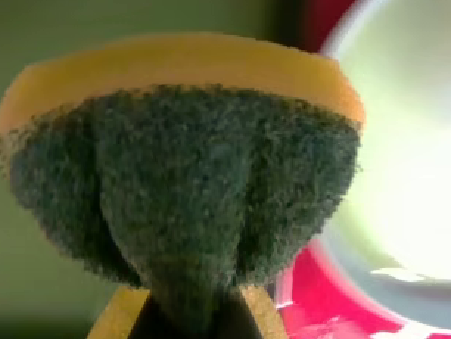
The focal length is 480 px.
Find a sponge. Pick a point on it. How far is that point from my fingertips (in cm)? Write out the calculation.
Where the fingertips would meet: at (195, 296), depth ≈ 9.5 cm
Sponge: at (174, 139), depth ≈ 6.6 cm
Forward = object depth - fingertip depth = 6.6 - 9.5 = -2.9 cm
Right of the fingertips ≈ -0.3 cm
Down from the fingertips ≈ -3.2 cm
Distance = √(forward² + right² + down²) = √((-2.9)² + (-0.3)² + (-3.2)²) = 4.3 cm
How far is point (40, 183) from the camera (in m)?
0.07
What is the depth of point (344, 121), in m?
0.07
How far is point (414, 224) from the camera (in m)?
0.23
